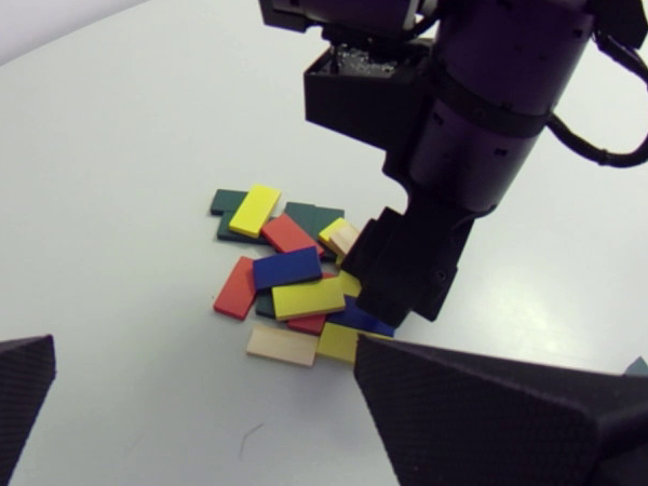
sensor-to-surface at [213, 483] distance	23.5 cm.
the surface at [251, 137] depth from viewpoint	39.9 cm.
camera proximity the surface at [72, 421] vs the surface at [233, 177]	The surface at [72, 421].
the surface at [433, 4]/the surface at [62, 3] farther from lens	The surface at [62, 3].
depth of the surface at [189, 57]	48.2 cm.
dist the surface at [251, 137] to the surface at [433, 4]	25.9 cm.
